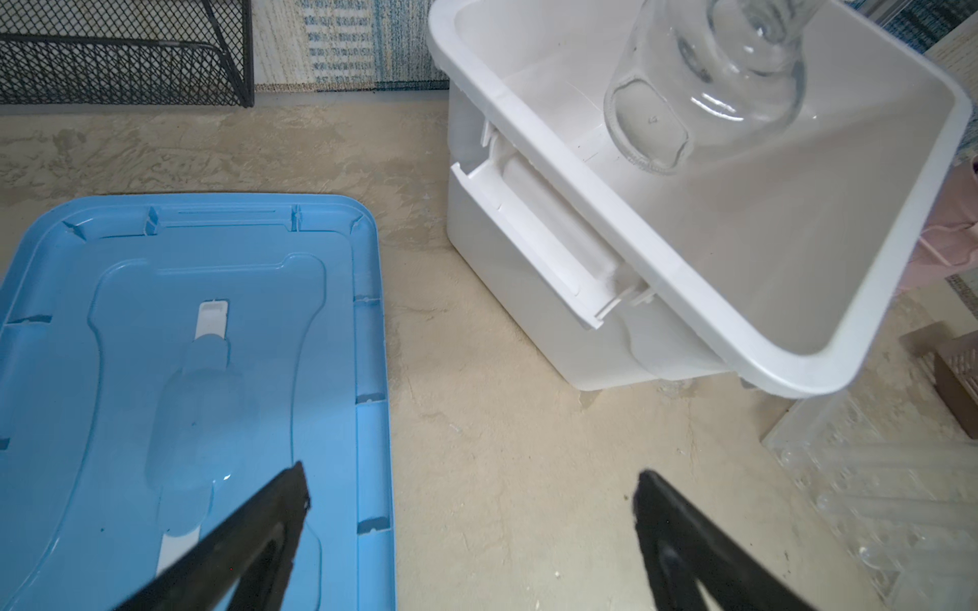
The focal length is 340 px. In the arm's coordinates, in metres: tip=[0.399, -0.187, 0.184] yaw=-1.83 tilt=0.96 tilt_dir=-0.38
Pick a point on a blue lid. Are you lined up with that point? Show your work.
Blue lid: pixel (164, 399)
Where the gripper would land, going straight down: (426, 490)
Gap right in the image ~ -0.177 m
Gap up in the image ~ 0.051 m
Image right, in the arm's axes = (cos(yaw), sin(yaw)) = (cos(-1.83), sin(-1.83)) = (-0.256, -0.967)
Image up, in the arm's axes = (-sin(yaw), cos(yaw)) = (0.967, -0.256)
Move = gap right * image right + gap up * image up = -0.177 * (-0.256, -0.967) + 0.051 * (0.967, -0.256) = (0.095, 0.158) m
New position = tip + move = (0.399, -0.187) + (0.095, 0.158) = (0.494, -0.029) m
Length of the move = sqrt(0.095**2 + 0.158**2) = 0.184 m
Lined up (within 0.02 m)? 0.184 >= 0.02, so no
